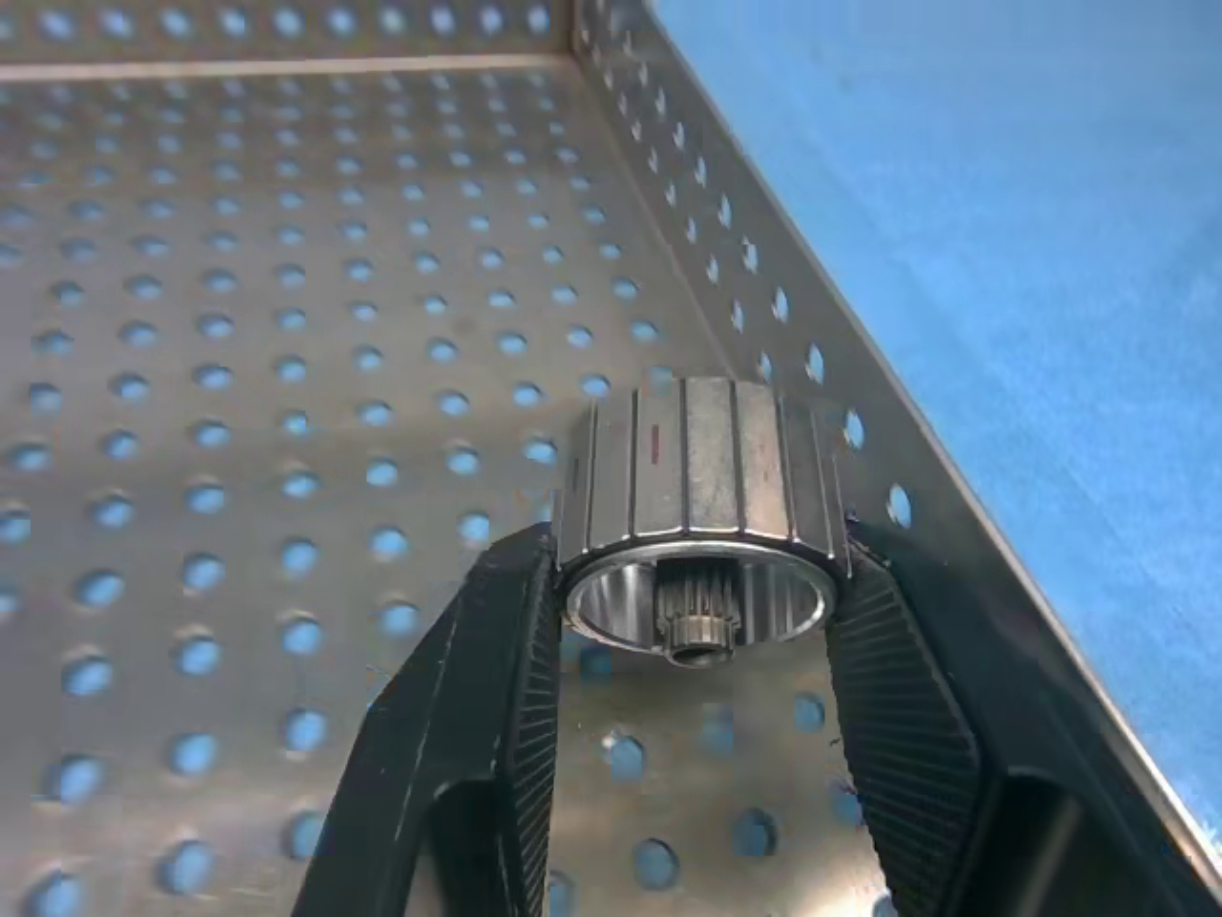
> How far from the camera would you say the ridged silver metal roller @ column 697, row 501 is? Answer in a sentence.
The ridged silver metal roller @ column 697, row 501 lies at roughly 8.3 centimeters from the camera.
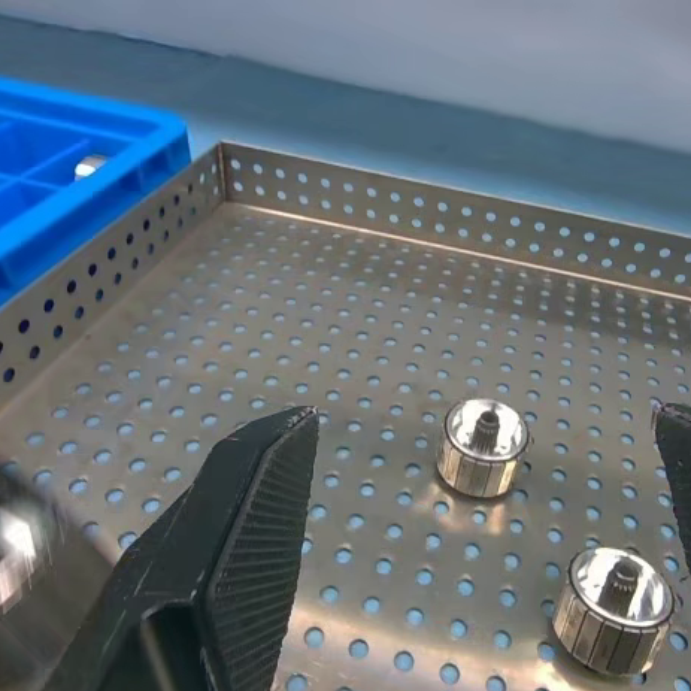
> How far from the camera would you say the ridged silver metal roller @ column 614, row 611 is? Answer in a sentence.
The ridged silver metal roller @ column 614, row 611 lies at roughly 18.9 centimeters from the camera.
